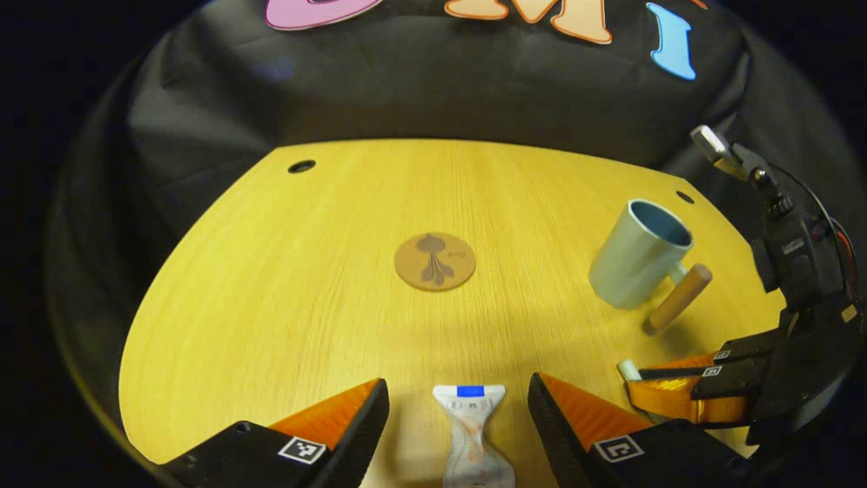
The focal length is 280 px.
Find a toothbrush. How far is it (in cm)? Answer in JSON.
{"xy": [628, 369], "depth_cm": 19.1}
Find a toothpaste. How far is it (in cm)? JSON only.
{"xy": [474, 461], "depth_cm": 13.4}
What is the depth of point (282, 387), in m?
0.170
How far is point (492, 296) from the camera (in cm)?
25.4
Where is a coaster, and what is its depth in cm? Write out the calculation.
Position in the image: (434, 261)
Endpoints: (394, 262), (475, 262)
Span in pixels = 475 − 394 = 81 px
True span ≈ 8.2 cm
Distance = focal length × true span ÷ span in pixels = 280 × 8.2 ÷ 81 = 28.3 cm
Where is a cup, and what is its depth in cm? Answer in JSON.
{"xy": [641, 253], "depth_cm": 20.1}
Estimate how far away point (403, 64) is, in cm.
37.4
